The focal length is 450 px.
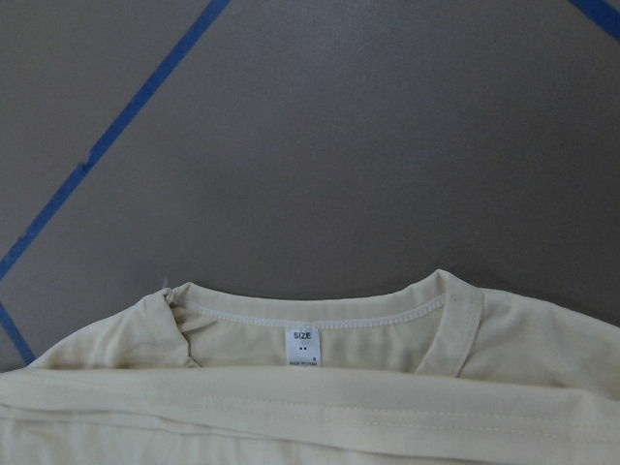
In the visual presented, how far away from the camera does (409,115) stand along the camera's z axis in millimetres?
238

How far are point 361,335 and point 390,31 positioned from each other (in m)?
0.166

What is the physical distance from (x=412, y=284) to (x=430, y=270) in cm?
1.2

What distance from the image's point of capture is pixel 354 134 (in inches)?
9.73

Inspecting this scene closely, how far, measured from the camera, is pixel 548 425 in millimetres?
209

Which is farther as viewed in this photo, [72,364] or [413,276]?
[72,364]

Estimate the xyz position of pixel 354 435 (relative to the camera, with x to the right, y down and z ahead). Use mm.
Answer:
(23, 110, 242)

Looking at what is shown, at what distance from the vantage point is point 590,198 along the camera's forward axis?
0.693 ft

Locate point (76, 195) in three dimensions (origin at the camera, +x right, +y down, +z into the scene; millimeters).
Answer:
(-160, -24, 305)

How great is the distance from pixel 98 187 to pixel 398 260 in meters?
0.203

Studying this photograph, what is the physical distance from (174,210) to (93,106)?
0.316 feet

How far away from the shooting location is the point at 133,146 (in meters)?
0.291

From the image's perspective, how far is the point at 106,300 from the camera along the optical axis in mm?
295

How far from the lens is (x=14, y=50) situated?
325mm

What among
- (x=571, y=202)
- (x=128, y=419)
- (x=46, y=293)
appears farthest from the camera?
(x=46, y=293)

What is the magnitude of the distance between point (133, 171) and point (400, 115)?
17.3cm

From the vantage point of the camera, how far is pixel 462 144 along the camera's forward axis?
23.0cm

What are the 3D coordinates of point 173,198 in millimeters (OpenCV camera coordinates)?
(-86, -21, 281)

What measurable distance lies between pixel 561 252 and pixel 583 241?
0.011 m

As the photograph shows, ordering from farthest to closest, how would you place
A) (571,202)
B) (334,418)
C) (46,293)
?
(46,293)
(334,418)
(571,202)

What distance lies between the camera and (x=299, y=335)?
0.835 ft

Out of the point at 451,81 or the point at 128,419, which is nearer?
the point at 451,81

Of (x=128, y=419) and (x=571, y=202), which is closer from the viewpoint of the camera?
(x=571, y=202)
